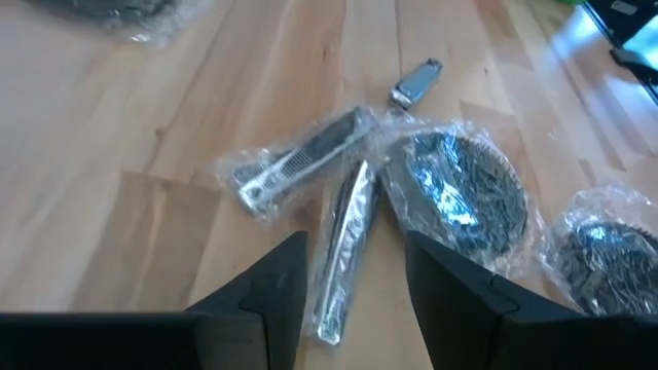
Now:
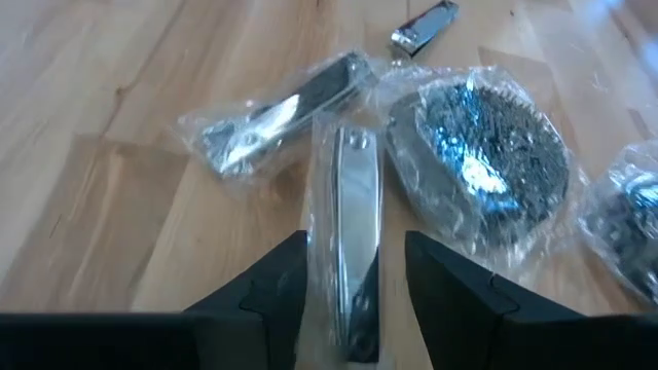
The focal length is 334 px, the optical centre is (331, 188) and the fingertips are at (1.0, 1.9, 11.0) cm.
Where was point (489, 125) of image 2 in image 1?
[466, 170]
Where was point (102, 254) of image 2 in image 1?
[154, 275]
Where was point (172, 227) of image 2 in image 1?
[211, 253]
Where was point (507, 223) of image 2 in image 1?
[476, 251]
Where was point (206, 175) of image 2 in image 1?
[237, 209]
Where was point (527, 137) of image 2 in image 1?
[496, 182]
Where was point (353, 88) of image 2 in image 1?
[360, 138]
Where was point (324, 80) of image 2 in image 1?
[336, 130]
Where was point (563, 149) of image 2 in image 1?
[524, 195]
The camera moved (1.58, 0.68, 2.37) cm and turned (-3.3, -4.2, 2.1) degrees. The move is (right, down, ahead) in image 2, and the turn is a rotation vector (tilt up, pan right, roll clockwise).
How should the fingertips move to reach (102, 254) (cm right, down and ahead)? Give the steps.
Same point in image 1: (154, 275)
Lens distortion: small
With the camera's turn undone = (154, 275) rotated by (3.3, 4.2, -2.1) degrees = (189, 258)
Disparity in x = 189 - 102 = 87 px
Pixels from centre = 189 - 331 = -142 px
Depth = (focal length * move right - pixels from centre * move ahead) / disparity = (334 * 1.58 - (-142) * 2.37) / 87 = (527.72 - (-336.54)) / 87 = 864.26 / 87 = 9.9 cm
Right of the camera = (x - centre x) * depth / focal length = (102 - 331) * 9.9 / 334 = -6.8 cm
Down from the camera = (y - centre y) * depth / focal length = (254 - 188) * 9.9 / 334 = 2.0 cm
Offset = (right, down, depth) - fingertips = (-6.8, 2.0, 9.9) - (1.0, 1.9, 11.0) = (-7.8, 0.1, -1.1) cm
Between the fingers? no
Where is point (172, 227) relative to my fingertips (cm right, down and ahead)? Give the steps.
Same point in image 1: (211, 253)
Lens distortion: small
With the camera's turn undone = (211, 253) rotated by (3.3, 4.2, -2.1) degrees = (241, 236)
Disparity in x = 241 - 172 = 69 px
Pixels from centre = 241 - 331 = -90 px
Depth = (focal length * move right - pixels from centre * move ahead) / disparity = (334 * 1.58 - (-90) * 2.37) / 69 = (527.72 - (-213.3)) / 69 = 741.02 / 69 = 10.7 cm
Right of the camera = (x - centre x) * depth / focal length = (172 - 331) * 10.7 / 334 = -5.1 cm
Down from the camera = (y - centre y) * depth / focal length = (227 - 188) * 10.7 / 334 = 1.2 cm
Offset = (right, down, depth) - fingertips = (-5.1, 1.2, 10.7) - (1.0, 1.9, 11.0) = (-6.1, -0.7, -0.3) cm
Between the fingers? no
